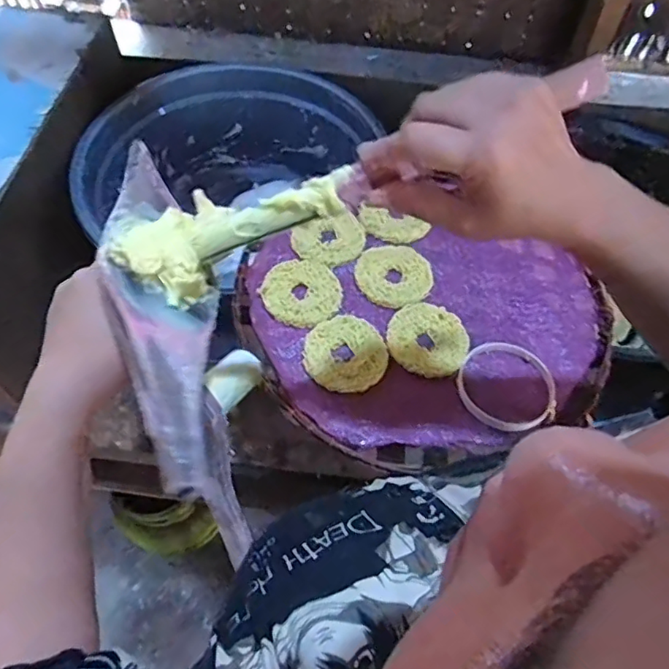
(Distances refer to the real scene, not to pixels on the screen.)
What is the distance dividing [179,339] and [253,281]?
0.994ft

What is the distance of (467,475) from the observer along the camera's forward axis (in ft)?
1.256

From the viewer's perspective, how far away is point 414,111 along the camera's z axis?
301mm

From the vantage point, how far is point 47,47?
2.437ft

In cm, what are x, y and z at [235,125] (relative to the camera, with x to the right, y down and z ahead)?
(-16.2, -34.3, 91.5)

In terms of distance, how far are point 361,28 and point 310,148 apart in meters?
0.271

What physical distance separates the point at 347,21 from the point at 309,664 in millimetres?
1016

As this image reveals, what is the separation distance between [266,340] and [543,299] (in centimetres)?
29.1

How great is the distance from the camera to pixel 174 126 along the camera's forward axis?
0.880 m

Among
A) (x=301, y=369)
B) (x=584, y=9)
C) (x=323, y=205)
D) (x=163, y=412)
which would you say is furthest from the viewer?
(x=584, y=9)

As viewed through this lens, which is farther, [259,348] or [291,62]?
[291,62]

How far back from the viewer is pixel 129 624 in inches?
49.09

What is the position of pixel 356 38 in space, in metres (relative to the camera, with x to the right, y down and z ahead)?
(0.040, -0.534, 1.008)

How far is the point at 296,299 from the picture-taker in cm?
56.9

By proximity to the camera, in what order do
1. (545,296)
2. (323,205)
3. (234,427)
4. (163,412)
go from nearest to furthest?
(163,412) < (323,205) < (545,296) < (234,427)

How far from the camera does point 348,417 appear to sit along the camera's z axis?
1.657 ft

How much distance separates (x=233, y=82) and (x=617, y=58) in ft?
2.254

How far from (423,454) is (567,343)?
0.638 ft

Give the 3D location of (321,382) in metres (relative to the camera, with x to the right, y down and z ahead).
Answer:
(-0.012, 0.044, 0.519)

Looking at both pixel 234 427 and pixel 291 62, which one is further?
pixel 291 62

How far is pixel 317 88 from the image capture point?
832mm

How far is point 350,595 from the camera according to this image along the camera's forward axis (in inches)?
10.97

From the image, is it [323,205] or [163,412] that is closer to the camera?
[163,412]
